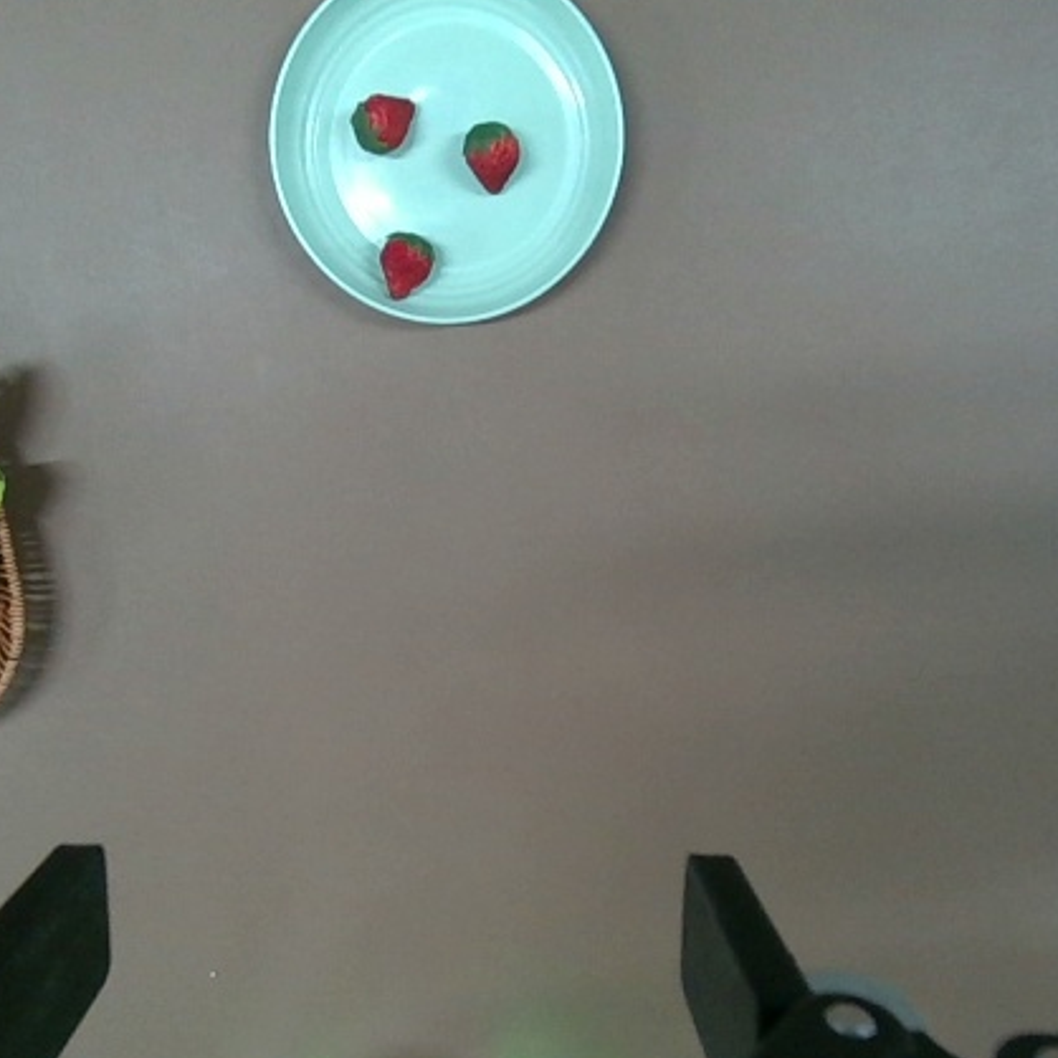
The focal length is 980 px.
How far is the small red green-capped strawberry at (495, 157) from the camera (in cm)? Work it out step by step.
True size ≈ 3.4 cm
Edges: (468, 130), (511, 173)
Apparent size = √((511 - 468)² + (173 - 130)²) = 61 px
Depth = focal length · true size / apparent size = 980 · 3.4 / 61 = 54.6 cm
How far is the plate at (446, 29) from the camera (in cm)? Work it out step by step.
True size ≈ 19.9 cm
Edges: (318, 7), (576, 265)
Apparent size = √((576 - 318)² + (265 - 7)²) = 365 px
Depth = focal length · true size / apparent size = 980 · 19.9 / 365 = 53.4 cm
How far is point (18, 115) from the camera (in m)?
0.568
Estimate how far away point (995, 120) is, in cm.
56.1
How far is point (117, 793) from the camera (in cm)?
67.2
